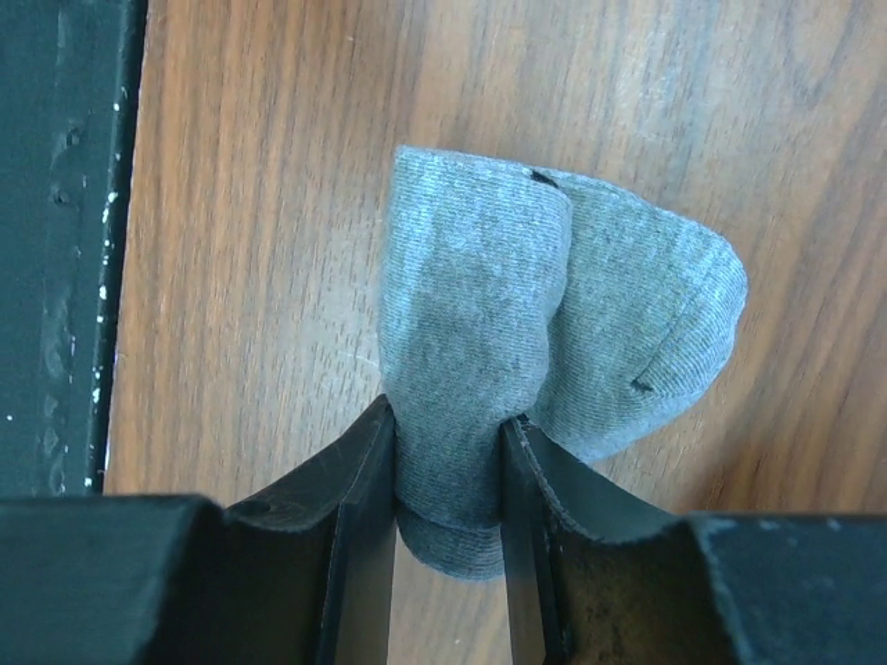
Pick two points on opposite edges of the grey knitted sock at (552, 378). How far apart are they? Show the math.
Real span ≈ 7.4 cm
Edges: (382, 354), (694, 399)
Span in pixels = √((694 - 382)² + (399 - 354)²) = 315 px
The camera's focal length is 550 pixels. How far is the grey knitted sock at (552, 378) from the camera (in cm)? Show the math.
Depth = focal length · real span / span in pixels = 550 · 7.4 / 315 = 12.9 cm
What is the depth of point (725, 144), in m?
0.145
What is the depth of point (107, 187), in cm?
16.3
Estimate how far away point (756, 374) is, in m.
0.155
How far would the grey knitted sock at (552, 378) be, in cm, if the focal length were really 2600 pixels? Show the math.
Depth = focal length · real span / span in pixels = 2600 · 7.4 / 315 = 61.1 cm
